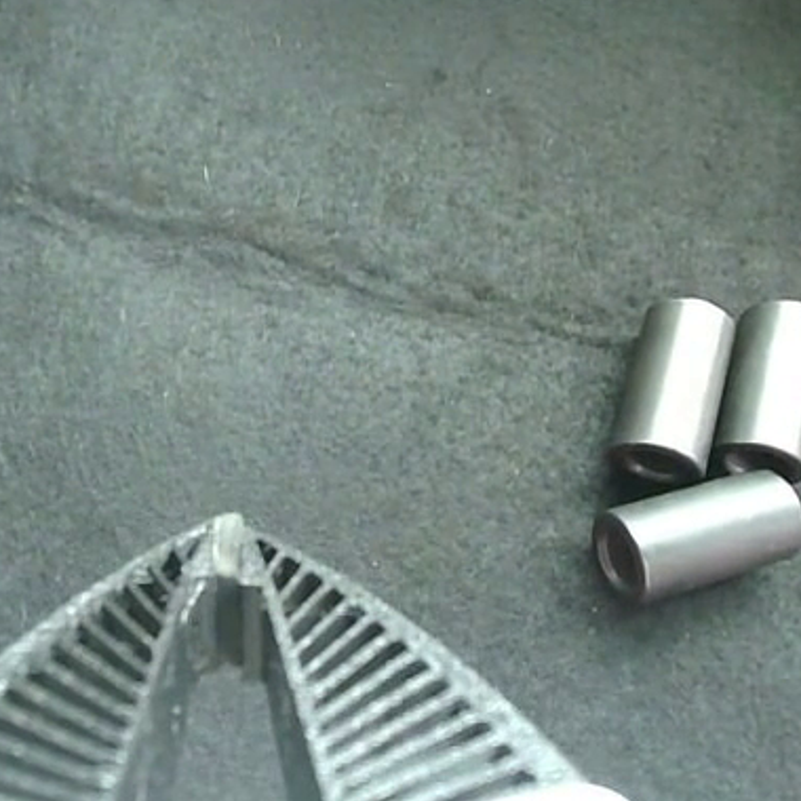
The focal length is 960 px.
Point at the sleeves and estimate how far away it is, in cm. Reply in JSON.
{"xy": [709, 536], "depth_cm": 17.1}
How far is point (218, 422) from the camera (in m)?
0.184
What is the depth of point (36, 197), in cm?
19.8
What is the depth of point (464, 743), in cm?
9.3
